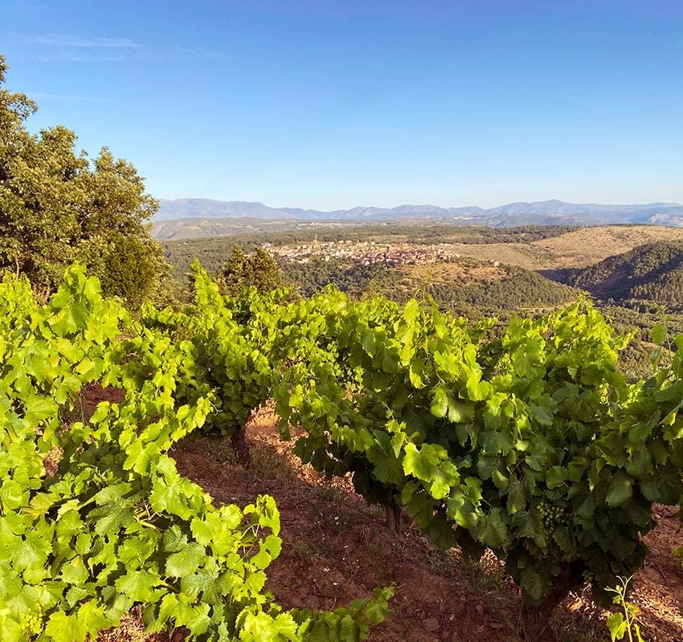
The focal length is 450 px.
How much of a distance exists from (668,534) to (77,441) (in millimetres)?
7607

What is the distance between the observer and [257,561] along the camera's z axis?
2.77 metres

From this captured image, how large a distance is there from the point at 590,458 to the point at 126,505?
10.8ft

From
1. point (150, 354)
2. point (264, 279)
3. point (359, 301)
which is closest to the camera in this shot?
point (150, 354)

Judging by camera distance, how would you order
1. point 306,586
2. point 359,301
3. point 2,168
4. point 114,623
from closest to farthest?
point 114,623 → point 306,586 → point 359,301 → point 2,168

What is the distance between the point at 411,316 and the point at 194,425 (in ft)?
5.94

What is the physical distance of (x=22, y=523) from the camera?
2576 mm

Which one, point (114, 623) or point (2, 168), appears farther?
point (2, 168)

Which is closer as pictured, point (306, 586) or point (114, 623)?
point (114, 623)

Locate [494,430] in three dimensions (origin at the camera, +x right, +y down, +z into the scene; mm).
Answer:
(1148, 823, 3406)

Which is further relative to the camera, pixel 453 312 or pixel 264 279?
pixel 264 279

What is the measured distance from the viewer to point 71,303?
4.02 meters

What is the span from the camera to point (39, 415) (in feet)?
12.3

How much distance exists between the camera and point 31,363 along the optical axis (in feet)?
12.2

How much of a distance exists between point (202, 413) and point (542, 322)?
588cm

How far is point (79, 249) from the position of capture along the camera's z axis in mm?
17906

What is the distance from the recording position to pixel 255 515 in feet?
9.76

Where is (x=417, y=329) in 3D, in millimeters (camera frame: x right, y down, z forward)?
(537, 60, 3211)

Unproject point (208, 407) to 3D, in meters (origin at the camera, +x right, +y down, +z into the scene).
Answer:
(-1.06, 0.69, 3.63)

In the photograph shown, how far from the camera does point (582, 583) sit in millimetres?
4121

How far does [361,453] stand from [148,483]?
7.70 feet

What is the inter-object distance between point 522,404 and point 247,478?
5.33m

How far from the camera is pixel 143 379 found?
21.3ft
